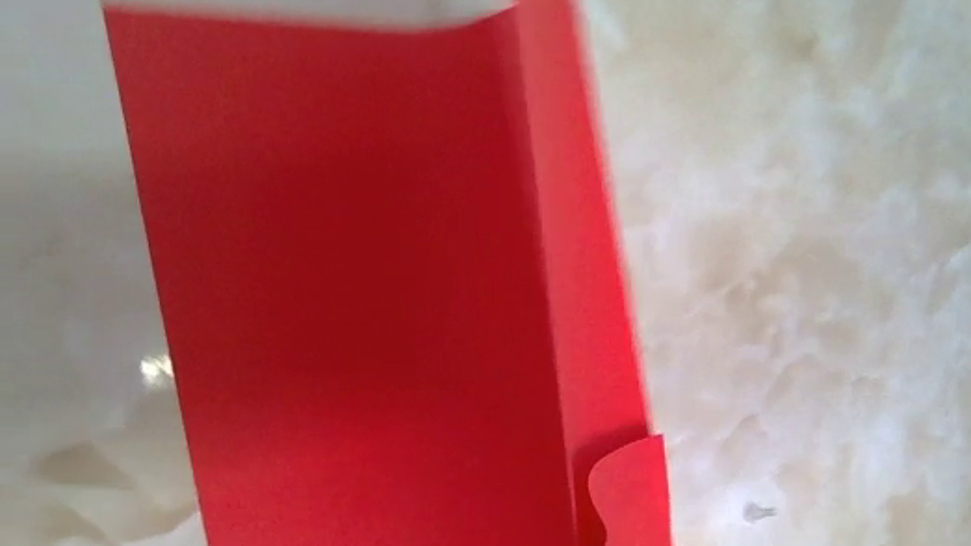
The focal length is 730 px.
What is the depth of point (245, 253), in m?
0.141
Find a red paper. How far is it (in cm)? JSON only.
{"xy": [381, 225], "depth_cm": 15.6}
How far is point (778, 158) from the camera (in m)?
0.232
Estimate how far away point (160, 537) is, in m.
0.133
